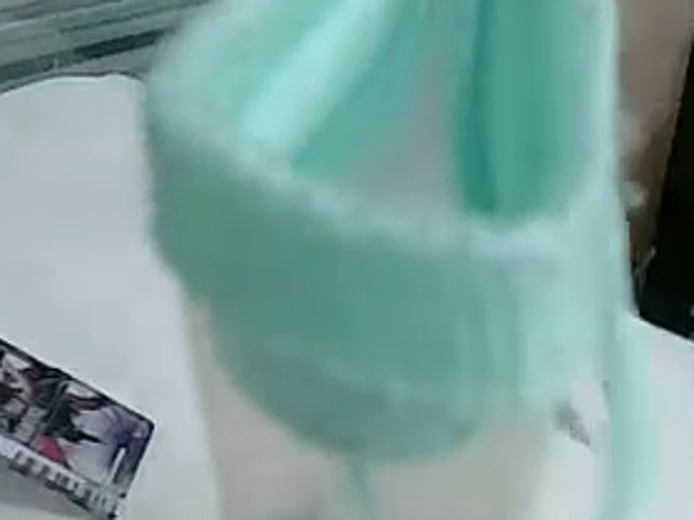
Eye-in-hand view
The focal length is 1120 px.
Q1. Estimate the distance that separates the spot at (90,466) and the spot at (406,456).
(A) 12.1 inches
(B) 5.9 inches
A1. A

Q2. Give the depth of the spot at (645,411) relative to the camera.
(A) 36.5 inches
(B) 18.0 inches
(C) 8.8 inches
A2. B

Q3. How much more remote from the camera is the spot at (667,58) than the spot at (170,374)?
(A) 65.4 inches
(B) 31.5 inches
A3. B

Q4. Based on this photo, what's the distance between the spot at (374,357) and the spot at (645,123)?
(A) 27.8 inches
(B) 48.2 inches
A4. B

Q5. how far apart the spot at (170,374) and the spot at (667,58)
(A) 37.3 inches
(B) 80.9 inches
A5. A

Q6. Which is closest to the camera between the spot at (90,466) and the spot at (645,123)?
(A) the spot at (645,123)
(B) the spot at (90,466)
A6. B

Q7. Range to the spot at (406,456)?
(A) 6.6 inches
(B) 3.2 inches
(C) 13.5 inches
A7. B

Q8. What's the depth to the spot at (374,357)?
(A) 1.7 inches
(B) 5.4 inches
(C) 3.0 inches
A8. C

